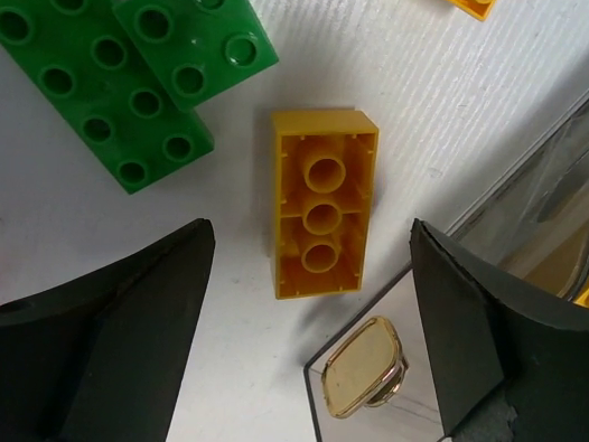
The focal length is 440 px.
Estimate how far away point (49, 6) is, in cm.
11.1
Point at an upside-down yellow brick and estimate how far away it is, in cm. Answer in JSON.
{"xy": [321, 201], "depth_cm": 14.2}
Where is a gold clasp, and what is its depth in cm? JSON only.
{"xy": [361, 383], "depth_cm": 16.0}
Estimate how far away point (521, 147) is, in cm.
17.8
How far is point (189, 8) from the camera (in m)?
0.112
